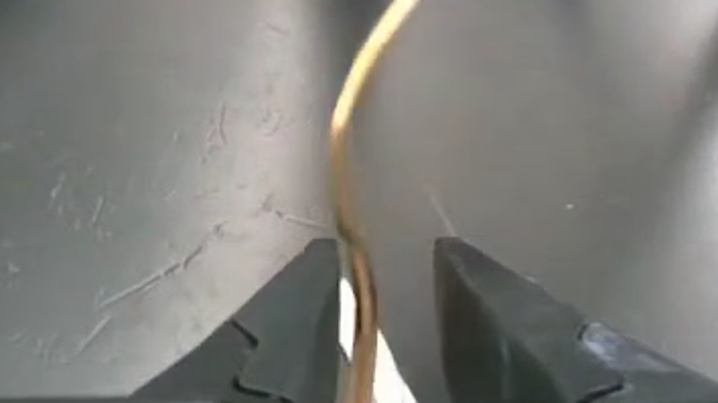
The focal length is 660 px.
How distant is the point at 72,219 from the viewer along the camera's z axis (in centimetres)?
28.1

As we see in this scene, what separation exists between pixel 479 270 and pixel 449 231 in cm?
20.5

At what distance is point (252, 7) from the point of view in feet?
1.28

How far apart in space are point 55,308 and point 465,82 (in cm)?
23.4

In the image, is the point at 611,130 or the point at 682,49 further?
the point at 682,49

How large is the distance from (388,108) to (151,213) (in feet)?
0.43

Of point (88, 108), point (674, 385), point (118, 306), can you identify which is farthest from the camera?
point (88, 108)

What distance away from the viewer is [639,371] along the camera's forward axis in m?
0.07

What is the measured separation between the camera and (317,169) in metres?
0.31

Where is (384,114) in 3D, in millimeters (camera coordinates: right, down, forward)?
(13, -46, 340)

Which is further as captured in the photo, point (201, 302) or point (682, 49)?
point (682, 49)

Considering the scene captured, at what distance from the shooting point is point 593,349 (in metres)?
0.07

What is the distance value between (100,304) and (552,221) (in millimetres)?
198

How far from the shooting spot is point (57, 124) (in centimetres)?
31.5

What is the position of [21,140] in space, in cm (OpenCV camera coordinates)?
(-16.3, -2.9, 30.7)

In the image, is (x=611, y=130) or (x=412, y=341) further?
(x=611, y=130)

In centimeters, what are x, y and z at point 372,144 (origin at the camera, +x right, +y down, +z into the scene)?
(0.6, -2.8, 32.5)

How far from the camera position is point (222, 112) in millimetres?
330

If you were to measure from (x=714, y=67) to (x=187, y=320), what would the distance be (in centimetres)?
33.1

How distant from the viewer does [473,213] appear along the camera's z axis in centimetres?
30.3

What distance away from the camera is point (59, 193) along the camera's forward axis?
29.0 cm

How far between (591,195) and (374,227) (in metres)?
0.11

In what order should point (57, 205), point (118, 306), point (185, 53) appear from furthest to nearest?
point (185, 53) → point (57, 205) → point (118, 306)
